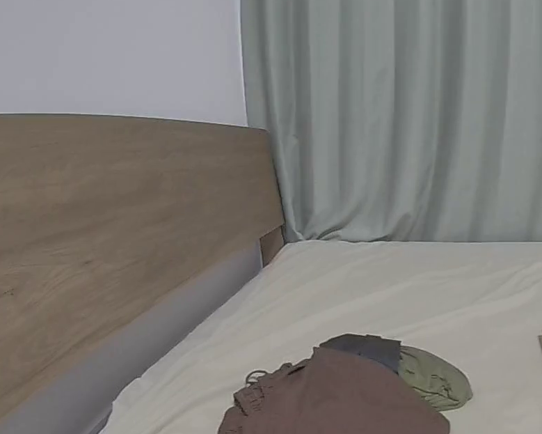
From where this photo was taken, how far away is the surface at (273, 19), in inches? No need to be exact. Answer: 54 inches
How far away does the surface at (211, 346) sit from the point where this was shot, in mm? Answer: 709 millimetres
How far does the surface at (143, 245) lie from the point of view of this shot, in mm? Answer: 764 millimetres
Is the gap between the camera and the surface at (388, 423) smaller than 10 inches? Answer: No
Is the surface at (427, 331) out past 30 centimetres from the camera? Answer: Yes
